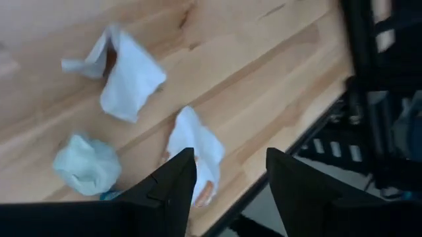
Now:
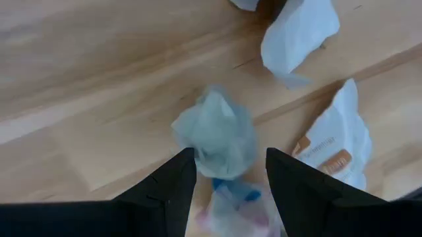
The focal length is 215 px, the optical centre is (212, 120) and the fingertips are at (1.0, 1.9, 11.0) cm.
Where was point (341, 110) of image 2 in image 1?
[185, 127]
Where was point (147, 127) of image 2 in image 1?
[32, 171]
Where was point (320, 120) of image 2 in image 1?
[171, 137]
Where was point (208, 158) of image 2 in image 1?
[83, 181]
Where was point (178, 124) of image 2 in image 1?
[56, 162]
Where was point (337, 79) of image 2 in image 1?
[179, 108]
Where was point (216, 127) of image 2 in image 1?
[81, 158]
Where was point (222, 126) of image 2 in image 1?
[85, 156]
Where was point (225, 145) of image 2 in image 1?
[91, 168]
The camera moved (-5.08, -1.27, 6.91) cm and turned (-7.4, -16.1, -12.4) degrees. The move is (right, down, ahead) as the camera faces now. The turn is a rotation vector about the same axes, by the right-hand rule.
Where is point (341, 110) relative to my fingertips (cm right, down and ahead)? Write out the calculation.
Match in image 1: (185, 127)
Lens distortion: small
Corrected for the turn = (185, 127) rotated by (7.4, 16.1, 12.4) degrees = (248, 100)
Disparity in x = 248 - 341 = -93 px
Pixels from centre = 248 - 212 = 36 px
Depth = (focal length × move right - pixels from centre × move ahead) / disparity = (215 × (-5.08) - 36 × 6.91) / (-93) = (-1092.2 - 248.76) / (-93) = -1340.96 / (-93) = 14.4 cm
Right of the camera ≈ 8.8 cm
Down from the camera ≈ -0.7 cm
Offset = (right, down, depth) - fingertips = (8.8, -0.7, 14.4) - (1.0, 1.9, 11.0) = (7.8, -2.6, 3.4) cm
Between the fingers? no
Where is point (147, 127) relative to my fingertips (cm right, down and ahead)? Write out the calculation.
Match in image 1: (32, 171)
Lens distortion: small, but there's too little parallax to triangulate reliably
Depth ≈ 12.1 cm
Right of the camera = (x - centre x) × depth / focal length = (147 - 212) × 12.1 / 215 = -3.7 cm
Down from the camera = (y - centre y) × depth / focal length = (127 - 120) × 12.1 / 215 = 0.4 cm
Offset = (right, down, depth) - fingertips = (-3.7, 0.4, 12.1) - (1.0, 1.9, 11.0) = (-4.7, -1.5, 1.1) cm
Between the fingers? no
